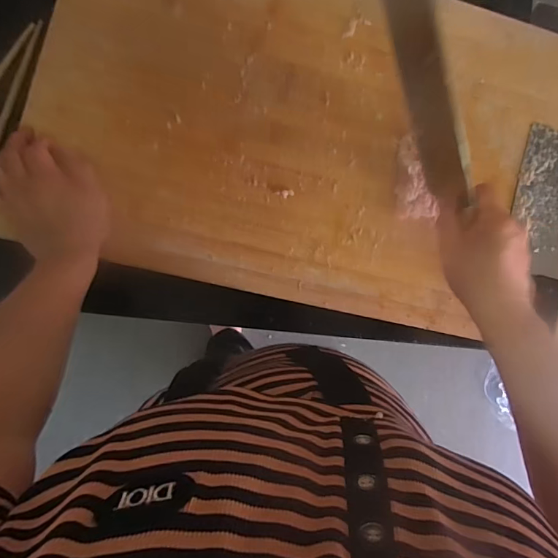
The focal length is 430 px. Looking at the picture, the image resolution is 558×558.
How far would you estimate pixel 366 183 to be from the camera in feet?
1.554

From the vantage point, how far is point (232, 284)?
46.7cm

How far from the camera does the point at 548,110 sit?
0.478m

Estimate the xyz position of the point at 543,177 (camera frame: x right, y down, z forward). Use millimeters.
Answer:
(321, -124, 473)

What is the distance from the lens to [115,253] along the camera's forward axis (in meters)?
0.452

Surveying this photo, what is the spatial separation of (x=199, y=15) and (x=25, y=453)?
1.417 ft

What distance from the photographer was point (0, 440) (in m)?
0.292

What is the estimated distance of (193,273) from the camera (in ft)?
1.524

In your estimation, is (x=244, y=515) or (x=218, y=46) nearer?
(x=244, y=515)

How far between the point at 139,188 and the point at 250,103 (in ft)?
0.482

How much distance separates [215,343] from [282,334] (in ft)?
0.588

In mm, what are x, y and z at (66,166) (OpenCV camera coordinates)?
(-200, -109, 440)

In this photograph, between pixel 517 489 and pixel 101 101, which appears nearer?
pixel 517 489

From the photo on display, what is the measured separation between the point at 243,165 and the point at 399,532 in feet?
1.229

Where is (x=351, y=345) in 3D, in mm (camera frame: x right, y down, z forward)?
(213, 187, 1215)

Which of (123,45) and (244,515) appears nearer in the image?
(244,515)

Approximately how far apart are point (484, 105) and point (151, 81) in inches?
14.78

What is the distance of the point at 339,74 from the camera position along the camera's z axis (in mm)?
470

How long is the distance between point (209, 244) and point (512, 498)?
348mm

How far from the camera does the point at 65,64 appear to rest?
461 mm

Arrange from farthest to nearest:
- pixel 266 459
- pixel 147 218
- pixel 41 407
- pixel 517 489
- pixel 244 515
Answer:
pixel 147 218 > pixel 41 407 > pixel 517 489 > pixel 266 459 > pixel 244 515

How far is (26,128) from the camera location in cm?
45.8

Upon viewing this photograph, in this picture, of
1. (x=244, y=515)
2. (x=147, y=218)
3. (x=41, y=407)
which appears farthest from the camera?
(x=147, y=218)
